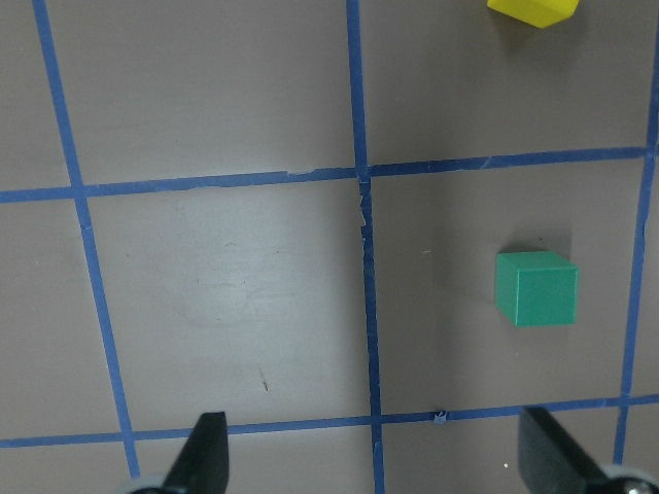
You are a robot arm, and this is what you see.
fingertip-to-green block at (x=536, y=282) lateral offset - right 14.6 cm
remaining gripper advance to the green block at (x=536, y=282) - 21.7 cm
the green block at (x=536, y=282) offset above or below gripper aim (wrist camera) - up 0.7 cm
